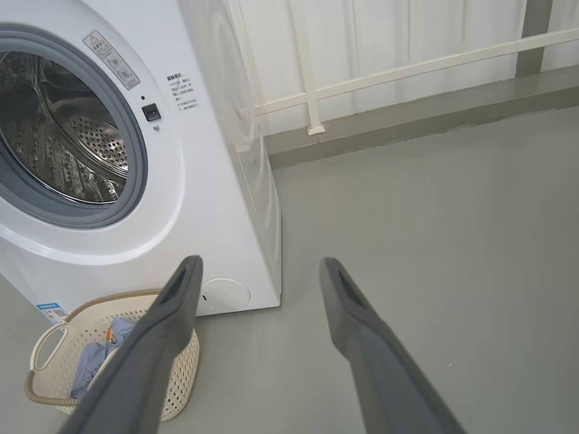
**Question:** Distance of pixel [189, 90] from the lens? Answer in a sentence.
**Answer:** Along the camera's viewing axis, pixel [189, 90] is 0.374 m out.

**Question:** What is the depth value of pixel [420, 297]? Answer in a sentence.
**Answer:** The distance from the camera to pixel [420, 297] is 0.592 m.

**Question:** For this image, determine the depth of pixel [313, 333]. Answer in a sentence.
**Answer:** Pixel [313, 333] lies at roughly 0.575 m from the camera.

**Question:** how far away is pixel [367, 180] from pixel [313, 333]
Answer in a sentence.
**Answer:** The 3D distance between pixel [313, 333] and pixel [367, 180] comes to 0.575 m.

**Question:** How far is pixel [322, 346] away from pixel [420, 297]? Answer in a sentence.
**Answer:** Pixel [322, 346] and pixel [420, 297] sit about 0.208 m from each other.

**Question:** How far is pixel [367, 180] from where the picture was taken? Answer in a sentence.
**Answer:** Measured from the camera, pixel [367, 180] is 0.994 m away.

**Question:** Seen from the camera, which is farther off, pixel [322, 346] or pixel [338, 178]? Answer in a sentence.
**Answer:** Of the two, pixel [322, 346] and pixel [338, 178], the farther is pixel [338, 178].

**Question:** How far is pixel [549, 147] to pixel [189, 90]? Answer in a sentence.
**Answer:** The Euclidean distance from pixel [549, 147] to pixel [189, 90] measures 1.018 m.

